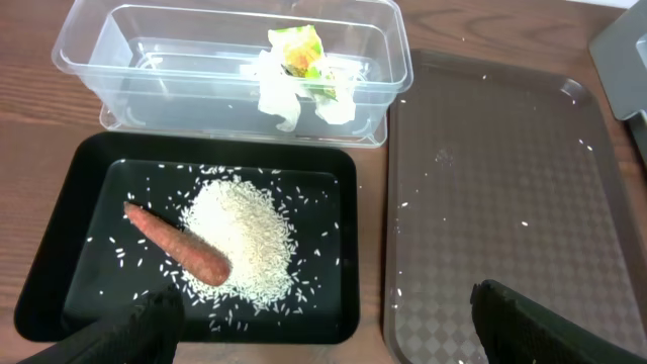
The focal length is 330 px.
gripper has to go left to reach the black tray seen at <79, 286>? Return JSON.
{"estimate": true}
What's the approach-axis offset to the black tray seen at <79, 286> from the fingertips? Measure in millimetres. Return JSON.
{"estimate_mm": 155}
